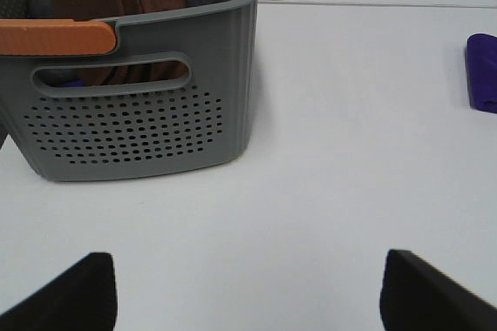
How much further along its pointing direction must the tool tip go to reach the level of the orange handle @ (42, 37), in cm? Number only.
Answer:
21.2
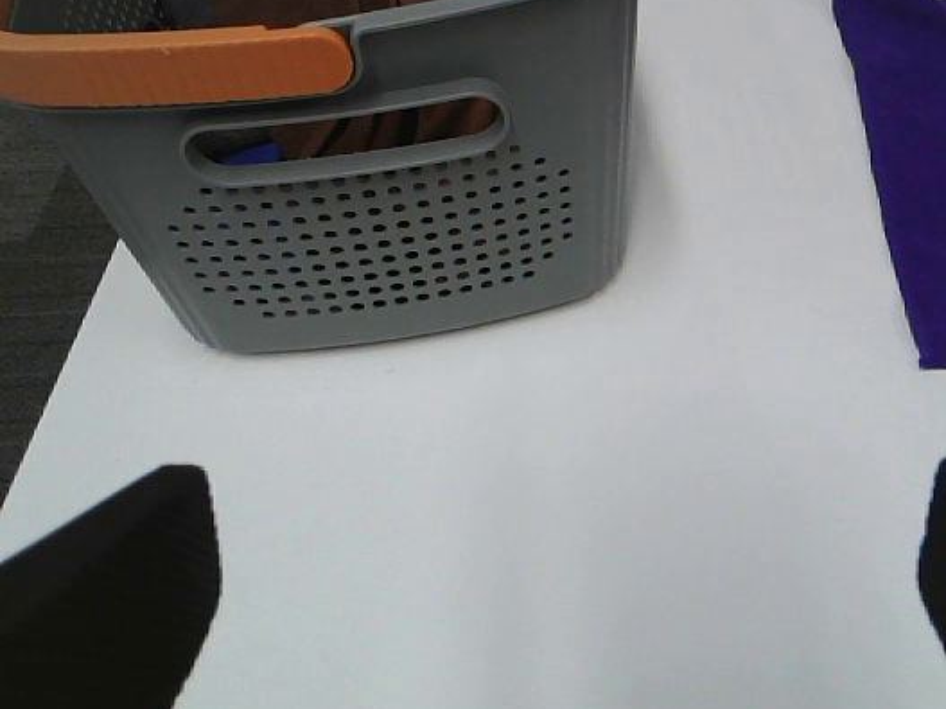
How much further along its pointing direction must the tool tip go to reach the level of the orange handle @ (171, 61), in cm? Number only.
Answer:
21.5
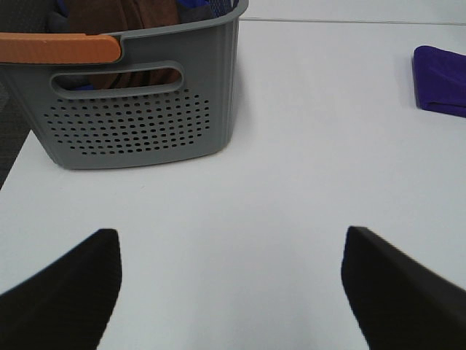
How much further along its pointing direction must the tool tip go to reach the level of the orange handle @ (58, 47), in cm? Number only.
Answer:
21.2
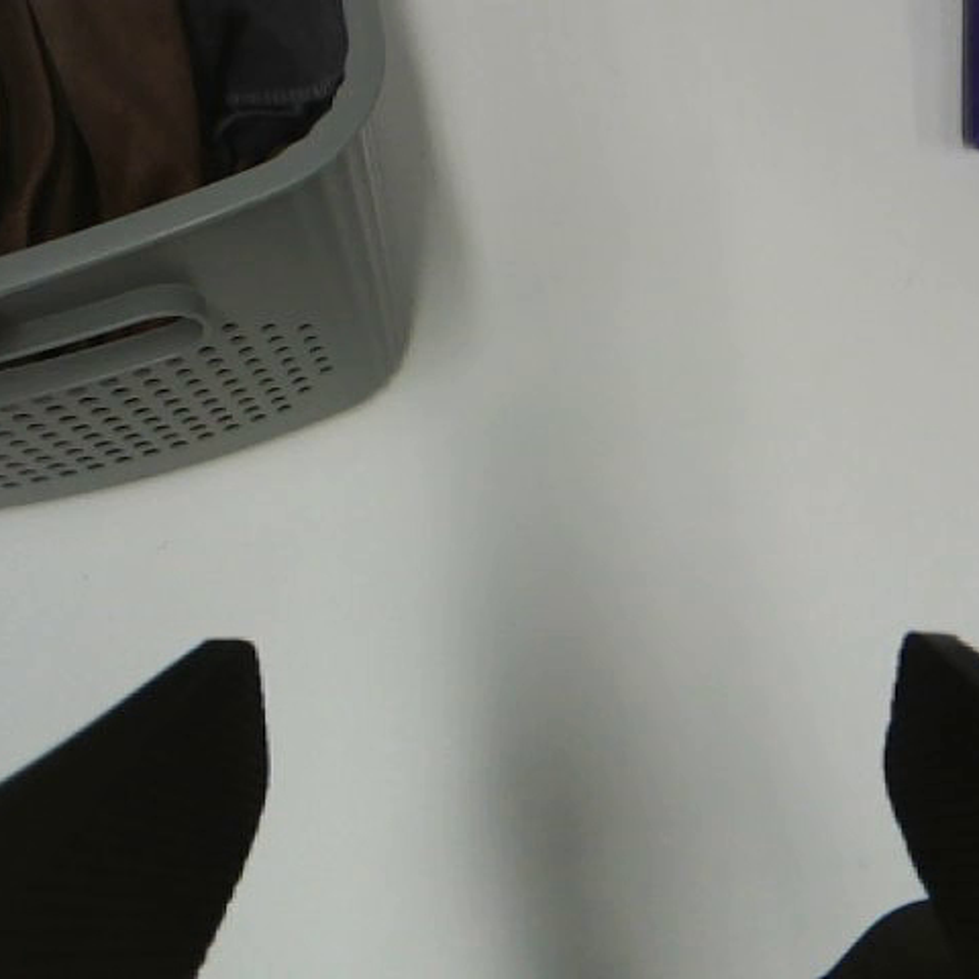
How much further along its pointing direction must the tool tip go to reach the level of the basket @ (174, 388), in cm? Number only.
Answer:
23.7
